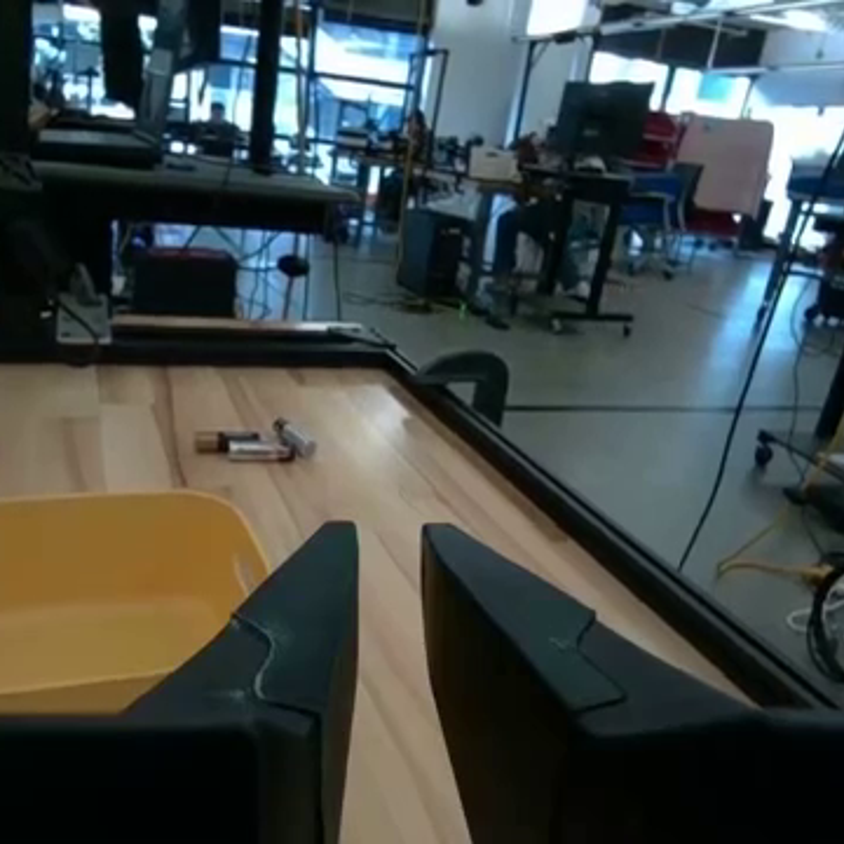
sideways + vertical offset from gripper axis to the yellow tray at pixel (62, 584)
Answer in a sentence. The alignment correction needed for the yellow tray at pixel (62, 584) in the tool frame is 5.2 inches to the left and 5.8 inches down.
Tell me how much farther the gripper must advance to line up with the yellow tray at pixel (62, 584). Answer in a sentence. The forward offset of the yellow tray at pixel (62, 584) from the gripper's fingertips along the tool axis is 8.9 inches.
